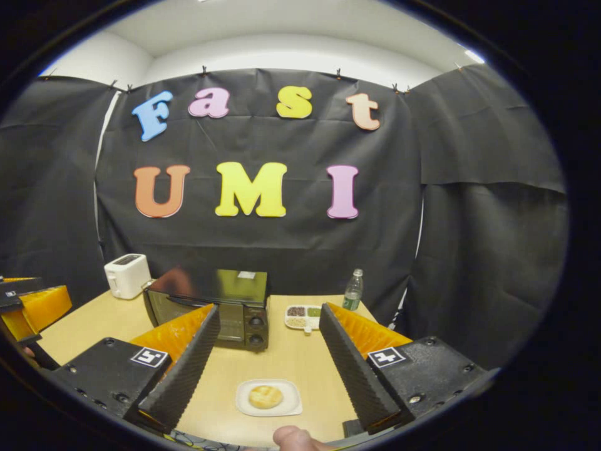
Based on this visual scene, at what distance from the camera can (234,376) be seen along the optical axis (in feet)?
1.139

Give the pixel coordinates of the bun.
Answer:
[265, 395]

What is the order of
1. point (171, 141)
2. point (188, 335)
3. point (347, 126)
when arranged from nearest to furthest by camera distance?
point (188, 335)
point (171, 141)
point (347, 126)

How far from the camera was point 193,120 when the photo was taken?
83.2 centimetres

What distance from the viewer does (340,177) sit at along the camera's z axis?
1012mm

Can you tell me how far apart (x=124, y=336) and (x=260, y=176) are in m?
0.987

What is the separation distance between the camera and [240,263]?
3.124 ft

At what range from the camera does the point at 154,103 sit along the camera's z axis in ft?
2.320

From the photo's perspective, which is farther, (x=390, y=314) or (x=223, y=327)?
(x=390, y=314)

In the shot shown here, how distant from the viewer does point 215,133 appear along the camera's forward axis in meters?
0.887

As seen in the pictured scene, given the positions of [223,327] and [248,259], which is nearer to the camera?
[223,327]

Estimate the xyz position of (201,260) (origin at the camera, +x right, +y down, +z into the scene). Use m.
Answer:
(-0.492, 0.199, 0.906)

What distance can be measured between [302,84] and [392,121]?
2.007ft

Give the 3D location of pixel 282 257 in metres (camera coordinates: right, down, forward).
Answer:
(-0.089, 0.177, 0.983)

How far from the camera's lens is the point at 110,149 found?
0.621 meters

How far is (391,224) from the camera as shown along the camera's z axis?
40.53 inches

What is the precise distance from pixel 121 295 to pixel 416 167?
1676 mm

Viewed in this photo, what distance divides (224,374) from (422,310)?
1025 mm
